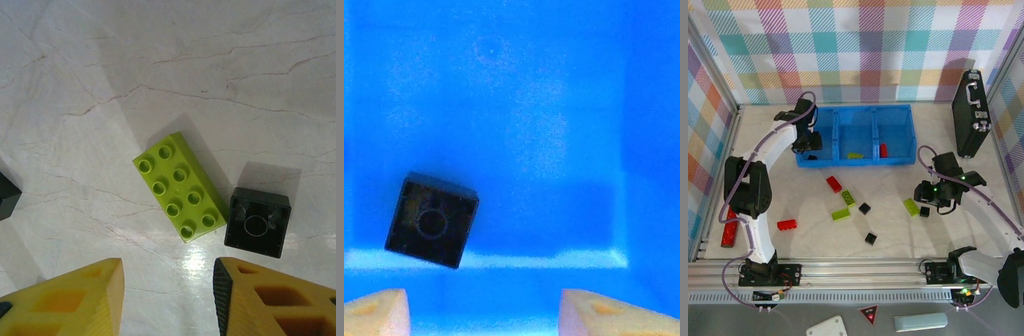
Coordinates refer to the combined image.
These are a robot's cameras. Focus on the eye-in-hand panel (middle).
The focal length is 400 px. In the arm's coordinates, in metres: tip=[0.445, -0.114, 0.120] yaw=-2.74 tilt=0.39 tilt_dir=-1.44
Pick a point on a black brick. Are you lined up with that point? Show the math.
Black brick: at (431, 221)
Going straight down, the gripper lands at: (463, 231)
Error right in the picture ≈ -0.013 m
Error up in the picture ≈ 0.005 m
Picture right, in the arm's axes = (cos(yaw), sin(yaw)) = (cos(-2.74), sin(-2.74)) = (-0.920, -0.391)
Picture up, in the arm's axes = (-sin(yaw), cos(yaw)) = (0.391, -0.920)
Move = error right × picture right + error up × picture up = -0.013 × (-0.920, -0.391) + 0.005 × (0.391, -0.920) = (0.014, 0.000) m
New position = tip + move = (0.445, -0.114) + (0.014, 0.000) = (0.459, -0.114) m
Length of the move = √(0.014² + 0.000²) = 0.014 m
Lined up (within 0.02 m)? 0.014 < 0.02, so yes
